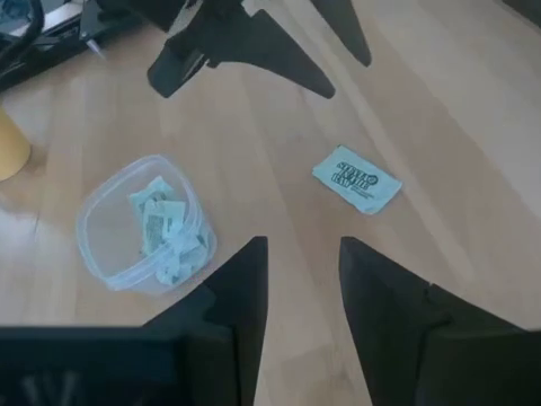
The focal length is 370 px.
How much further away from here is point (21, 177) than point (118, 195), in m? Leave out the unit.

0.130

Of point (322, 258) and point (135, 76), which has the smaller depth?

point (322, 258)

Which one is more distant from the lens: point (290, 361) or point (8, 45)?

point (8, 45)

Can you tell how far point (520, 168) is from the camera, in m? Leave out the unit.

0.240

How far is point (8, 45) away from point (322, 258), in m? Leave out the unit.

0.542

How far are point (21, 177) and point (135, 76) from each other, in m? Leave out the unit.

0.178

Calculate the distance from point (118, 195) to point (520, 168). Use m. Leave out the unit.

0.286

